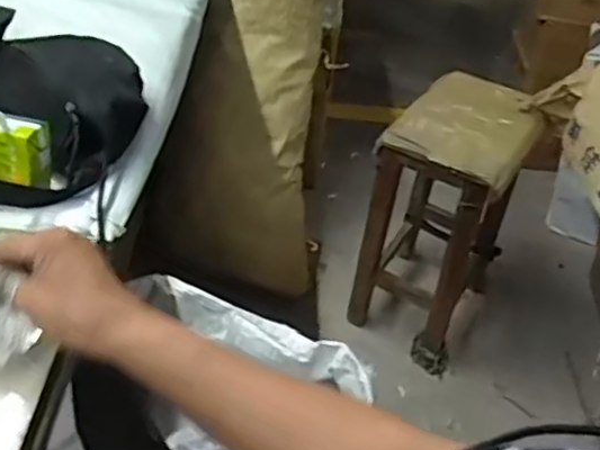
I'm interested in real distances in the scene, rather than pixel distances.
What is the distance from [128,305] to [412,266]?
4.821ft

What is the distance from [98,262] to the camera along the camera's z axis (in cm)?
43.5

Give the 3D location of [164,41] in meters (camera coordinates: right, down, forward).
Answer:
(-0.184, -0.250, 0.908)

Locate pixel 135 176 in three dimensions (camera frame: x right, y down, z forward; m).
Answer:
(-0.169, -0.050, 0.691)

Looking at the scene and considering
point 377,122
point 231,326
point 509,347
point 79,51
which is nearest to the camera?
point 231,326

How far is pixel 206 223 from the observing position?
154.4cm

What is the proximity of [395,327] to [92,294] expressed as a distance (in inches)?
48.80

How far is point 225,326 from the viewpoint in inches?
26.24

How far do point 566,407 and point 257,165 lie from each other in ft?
2.743

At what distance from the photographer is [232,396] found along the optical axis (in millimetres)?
429

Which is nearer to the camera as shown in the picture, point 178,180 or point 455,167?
point 455,167

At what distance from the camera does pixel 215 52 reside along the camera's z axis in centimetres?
139.8

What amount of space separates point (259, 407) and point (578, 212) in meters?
1.758

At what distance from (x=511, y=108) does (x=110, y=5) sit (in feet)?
2.670

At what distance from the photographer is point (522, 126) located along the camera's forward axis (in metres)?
1.339

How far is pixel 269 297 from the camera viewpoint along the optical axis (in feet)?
5.395

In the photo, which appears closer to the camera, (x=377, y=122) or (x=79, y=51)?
(x=79, y=51)

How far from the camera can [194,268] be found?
1603 mm

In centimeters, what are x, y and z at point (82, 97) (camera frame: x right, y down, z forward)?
(-20.9, -12.3, 64.2)

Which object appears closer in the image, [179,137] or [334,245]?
[179,137]

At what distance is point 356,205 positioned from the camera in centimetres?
211.6

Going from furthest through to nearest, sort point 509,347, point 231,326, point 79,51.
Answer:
point 509,347 > point 79,51 > point 231,326

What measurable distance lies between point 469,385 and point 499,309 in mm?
334
